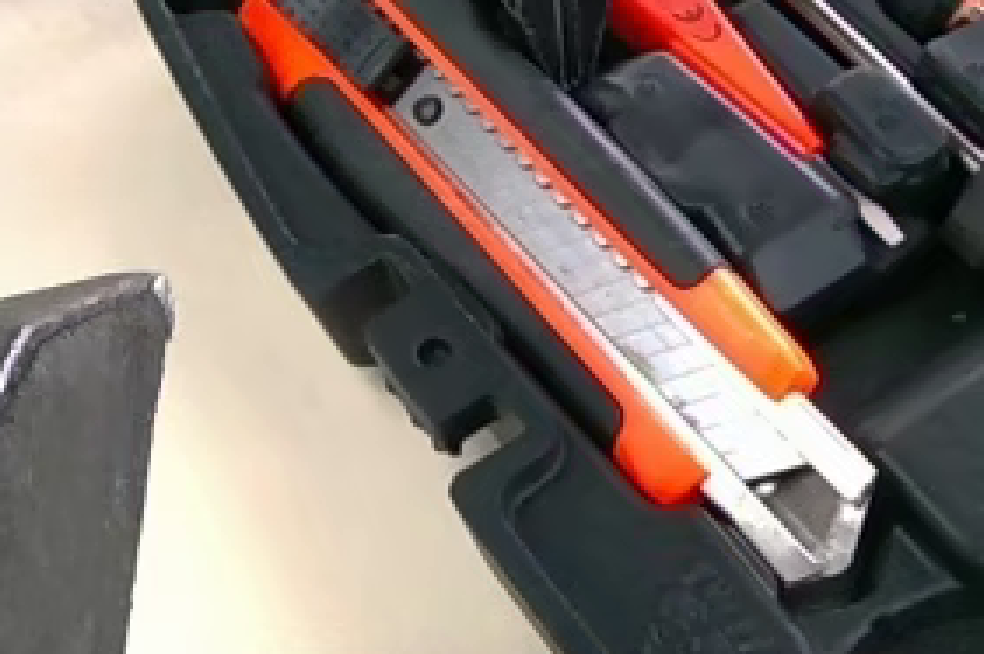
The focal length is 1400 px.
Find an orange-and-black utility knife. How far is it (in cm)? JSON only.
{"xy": [432, 120], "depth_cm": 20.5}
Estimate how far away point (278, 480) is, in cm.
20.2
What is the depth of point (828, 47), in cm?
21.7
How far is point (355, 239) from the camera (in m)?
0.196
